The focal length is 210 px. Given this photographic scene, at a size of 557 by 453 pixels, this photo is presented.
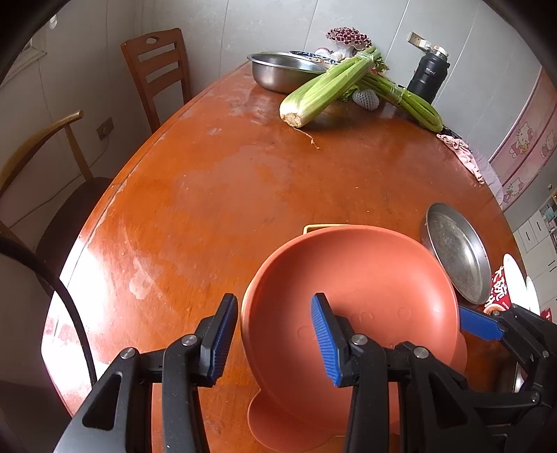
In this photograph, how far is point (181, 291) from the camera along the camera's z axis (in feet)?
0.43

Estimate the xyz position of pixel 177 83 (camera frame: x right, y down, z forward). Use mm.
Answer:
(-502, -814, 775)

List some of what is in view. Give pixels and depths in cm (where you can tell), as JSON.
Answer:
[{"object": "table", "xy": [244, 181], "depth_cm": 19.3}, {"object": "steel mixing bowl", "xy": [284, 71], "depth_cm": 28.0}, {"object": "black flask", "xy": [429, 78]}, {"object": "pink cloth", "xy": [460, 150]}]

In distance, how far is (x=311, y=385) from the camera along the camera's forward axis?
102 mm

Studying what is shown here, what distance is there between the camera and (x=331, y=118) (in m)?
0.31

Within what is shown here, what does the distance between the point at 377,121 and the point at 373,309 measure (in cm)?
40.0

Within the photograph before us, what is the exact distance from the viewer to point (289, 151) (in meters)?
0.23

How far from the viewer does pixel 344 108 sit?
349mm

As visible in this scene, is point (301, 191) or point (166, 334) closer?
point (166, 334)

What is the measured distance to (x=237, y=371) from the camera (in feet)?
0.36

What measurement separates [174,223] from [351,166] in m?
0.20

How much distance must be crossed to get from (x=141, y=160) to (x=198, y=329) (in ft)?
0.66

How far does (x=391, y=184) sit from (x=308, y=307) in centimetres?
20.2

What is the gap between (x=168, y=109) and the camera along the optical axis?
867 mm

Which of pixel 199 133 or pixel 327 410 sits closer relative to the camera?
pixel 327 410

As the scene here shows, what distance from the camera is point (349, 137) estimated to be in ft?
0.92

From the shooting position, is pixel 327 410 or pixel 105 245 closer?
pixel 327 410

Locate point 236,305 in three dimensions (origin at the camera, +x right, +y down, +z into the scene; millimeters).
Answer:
(-21, 33, 110)
